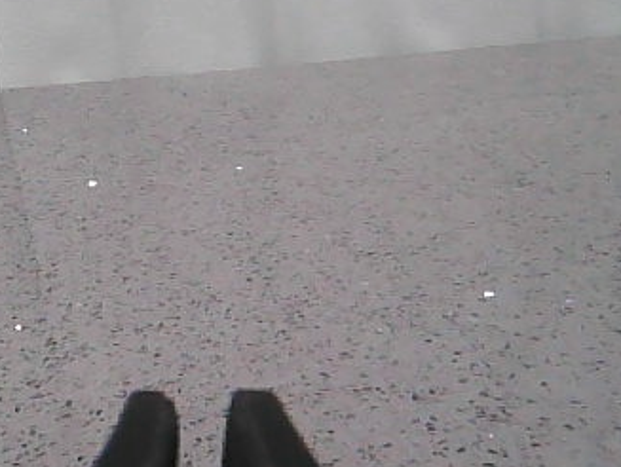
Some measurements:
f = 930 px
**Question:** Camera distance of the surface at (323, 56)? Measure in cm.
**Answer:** 64.7 cm.

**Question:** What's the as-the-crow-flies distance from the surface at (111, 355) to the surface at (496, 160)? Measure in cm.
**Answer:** 22.1 cm.

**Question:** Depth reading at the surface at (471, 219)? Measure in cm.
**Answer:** 39.3 cm.

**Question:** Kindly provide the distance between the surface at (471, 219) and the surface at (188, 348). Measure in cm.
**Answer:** 14.1 cm.

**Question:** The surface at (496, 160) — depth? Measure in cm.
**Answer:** 45.0 cm.

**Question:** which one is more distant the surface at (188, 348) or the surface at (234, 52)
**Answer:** The surface at (234, 52).

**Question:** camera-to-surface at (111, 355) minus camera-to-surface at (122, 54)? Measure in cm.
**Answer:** -30.7 cm.

